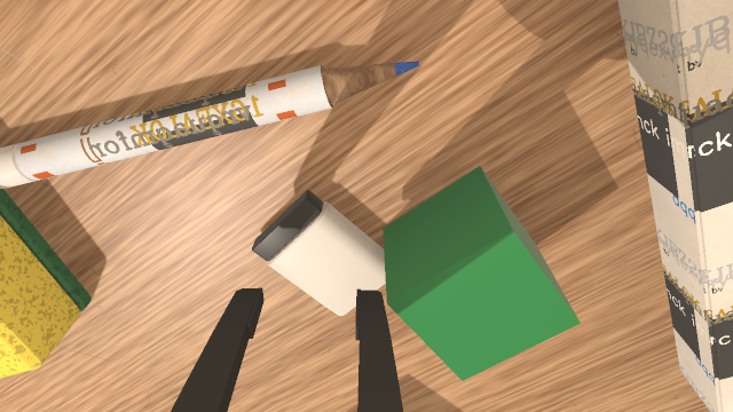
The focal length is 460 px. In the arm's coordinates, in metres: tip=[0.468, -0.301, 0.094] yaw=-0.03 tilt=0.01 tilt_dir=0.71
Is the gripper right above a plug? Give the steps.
Plug: pixel (322, 253)
Going straight down, the gripper lands at: (316, 257)
Error right in the picture ≈ 0.002 m
Error up in the picture ≈ 0.002 m
Picture right, in the arm's axes = (cos(yaw), sin(yaw)) = (cos(-0.03), sin(-0.03)) = (1.000, -0.030)
Picture up, in the arm's axes = (-sin(yaw), cos(yaw)) = (0.030, 1.000)
Move = error right · picture right + error up · picture up = 0.002 · (1.000, -0.030) + 0.002 · (0.030, 1.000) = (0.002, 0.002) m
New position = tip + move = (0.468, -0.301) + (0.002, 0.002) = (0.470, -0.299) m
Length of the move = √(0.002² + 0.002²) = 0.003 m
Lined up (within 0.02 m)? 0.003 < 0.02, so yes
